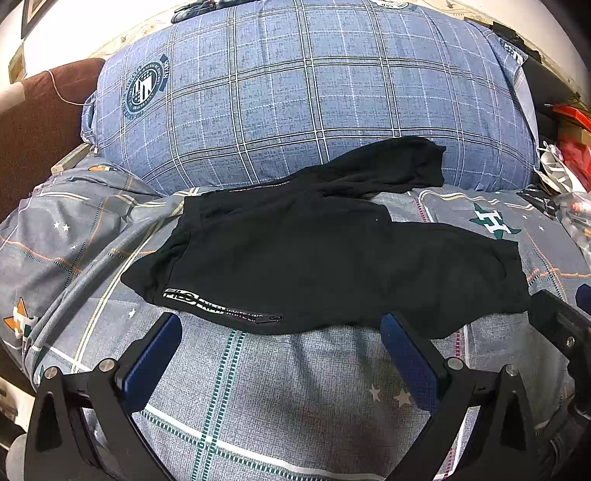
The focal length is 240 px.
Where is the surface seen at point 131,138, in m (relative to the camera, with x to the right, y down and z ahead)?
(-0.411, -0.261, 0.452)

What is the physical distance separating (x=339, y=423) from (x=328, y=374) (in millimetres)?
47

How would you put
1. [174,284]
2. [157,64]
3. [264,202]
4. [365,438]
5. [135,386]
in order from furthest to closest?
1. [157,64]
2. [264,202]
3. [174,284]
4. [365,438]
5. [135,386]

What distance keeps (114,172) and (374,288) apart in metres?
0.613

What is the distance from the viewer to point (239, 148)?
1.499 feet

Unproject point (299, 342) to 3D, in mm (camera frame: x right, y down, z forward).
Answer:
(5, 94, 204)

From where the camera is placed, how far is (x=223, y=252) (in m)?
0.276

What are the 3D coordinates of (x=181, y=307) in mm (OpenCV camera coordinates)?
(-120, 71, 224)

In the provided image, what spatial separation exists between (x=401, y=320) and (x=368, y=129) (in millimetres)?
425

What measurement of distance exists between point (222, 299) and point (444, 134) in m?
0.517

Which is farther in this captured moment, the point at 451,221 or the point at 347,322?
the point at 451,221

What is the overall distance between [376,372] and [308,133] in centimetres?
42.0

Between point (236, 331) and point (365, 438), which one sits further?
point (236, 331)

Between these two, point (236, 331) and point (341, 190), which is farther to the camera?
point (341, 190)

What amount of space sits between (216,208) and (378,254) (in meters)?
0.255

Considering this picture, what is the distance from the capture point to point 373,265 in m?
0.248

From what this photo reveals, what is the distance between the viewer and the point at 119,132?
44.7 cm

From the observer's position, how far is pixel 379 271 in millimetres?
241

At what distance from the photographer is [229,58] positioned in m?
0.382

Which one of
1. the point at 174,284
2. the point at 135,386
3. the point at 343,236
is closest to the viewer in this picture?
the point at 135,386

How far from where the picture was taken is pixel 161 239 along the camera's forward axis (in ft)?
1.176

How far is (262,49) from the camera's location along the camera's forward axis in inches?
14.67

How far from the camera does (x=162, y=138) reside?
1.482 ft
